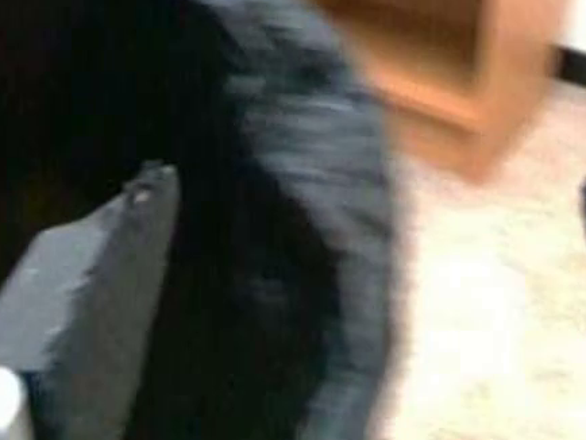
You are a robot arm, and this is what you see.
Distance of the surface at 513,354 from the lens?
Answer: Approx. 64.1 centimeters
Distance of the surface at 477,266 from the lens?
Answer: Approx. 74.6 centimeters
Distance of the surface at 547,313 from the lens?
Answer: Approx. 68.7 centimeters
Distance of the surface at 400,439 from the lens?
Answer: Approx. 56.0 centimeters
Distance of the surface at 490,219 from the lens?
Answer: Approx. 82.4 centimeters
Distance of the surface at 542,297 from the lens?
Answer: Approx. 70.6 centimeters
